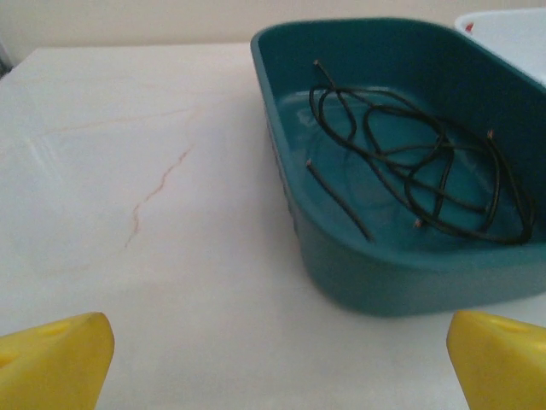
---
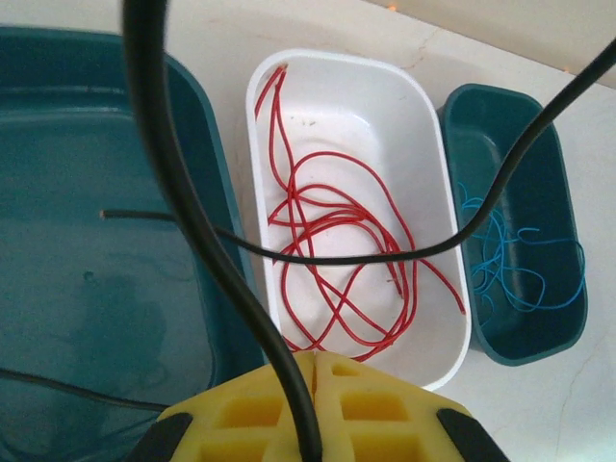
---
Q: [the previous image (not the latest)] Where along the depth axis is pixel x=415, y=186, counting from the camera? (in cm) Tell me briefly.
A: Depth: 22.5 cm.
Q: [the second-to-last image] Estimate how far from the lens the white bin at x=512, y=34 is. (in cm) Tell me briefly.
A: Around 30.8 cm.
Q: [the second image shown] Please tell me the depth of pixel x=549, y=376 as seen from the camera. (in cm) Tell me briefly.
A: I'd estimate 42.2 cm.
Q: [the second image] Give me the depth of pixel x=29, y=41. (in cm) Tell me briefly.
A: Somewhere near 18.3 cm.
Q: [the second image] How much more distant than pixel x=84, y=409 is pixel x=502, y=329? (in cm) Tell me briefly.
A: Just about 16.3 cm.
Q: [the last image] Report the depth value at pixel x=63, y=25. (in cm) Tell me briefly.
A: About 24.8 cm from the camera.
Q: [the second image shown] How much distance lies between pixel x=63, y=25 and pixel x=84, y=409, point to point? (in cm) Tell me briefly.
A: ~24.5 cm
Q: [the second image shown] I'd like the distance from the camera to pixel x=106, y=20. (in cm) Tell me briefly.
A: Somewhere near 26.1 cm.
